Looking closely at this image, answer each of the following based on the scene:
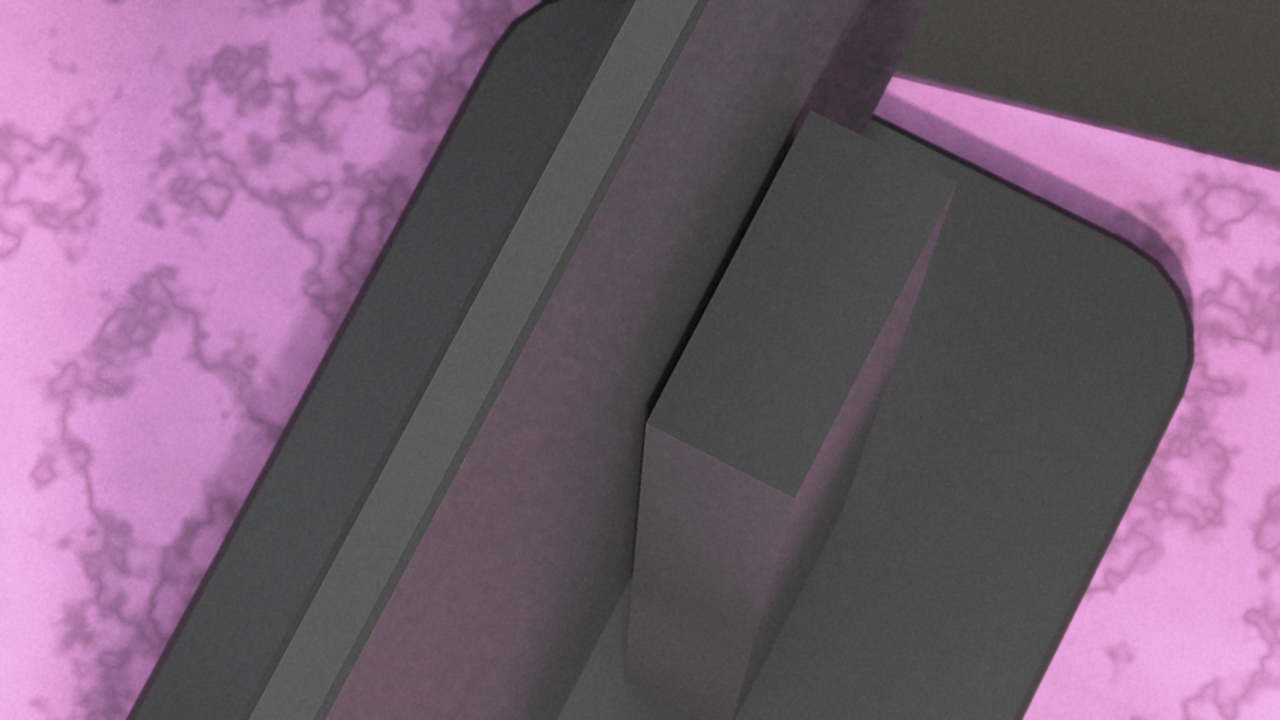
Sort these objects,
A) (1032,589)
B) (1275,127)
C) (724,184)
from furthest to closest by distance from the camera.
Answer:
1. (1275,127)
2. (1032,589)
3. (724,184)

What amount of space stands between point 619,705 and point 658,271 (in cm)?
35.1

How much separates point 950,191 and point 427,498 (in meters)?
0.208

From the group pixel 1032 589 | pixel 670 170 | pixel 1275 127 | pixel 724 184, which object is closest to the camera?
pixel 670 170

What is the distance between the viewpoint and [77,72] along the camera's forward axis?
3.047 feet

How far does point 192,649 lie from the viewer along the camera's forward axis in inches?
35.08

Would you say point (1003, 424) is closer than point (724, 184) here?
No

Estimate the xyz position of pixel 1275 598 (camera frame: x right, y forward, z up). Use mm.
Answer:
(138, 907, -52)

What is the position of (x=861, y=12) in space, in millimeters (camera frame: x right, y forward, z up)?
(35, 661, 55)

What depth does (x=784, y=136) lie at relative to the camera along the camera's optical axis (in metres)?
0.636

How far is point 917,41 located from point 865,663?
0.612 meters

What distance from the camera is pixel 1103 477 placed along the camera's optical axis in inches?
35.52

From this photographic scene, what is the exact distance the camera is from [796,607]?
2.936 feet

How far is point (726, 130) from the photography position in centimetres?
54.6

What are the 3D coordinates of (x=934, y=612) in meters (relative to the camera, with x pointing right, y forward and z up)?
(0.063, 0.895, -0.054)

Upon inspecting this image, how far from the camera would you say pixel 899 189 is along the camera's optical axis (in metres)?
0.636

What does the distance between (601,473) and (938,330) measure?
0.304m

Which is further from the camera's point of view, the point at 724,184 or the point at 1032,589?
the point at 1032,589

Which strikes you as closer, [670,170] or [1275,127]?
[670,170]

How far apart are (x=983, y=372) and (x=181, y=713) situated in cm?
18.8

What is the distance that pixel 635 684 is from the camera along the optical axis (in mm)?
888

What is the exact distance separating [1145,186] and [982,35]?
20.87 inches

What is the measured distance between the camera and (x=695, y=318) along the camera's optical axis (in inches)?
25.22
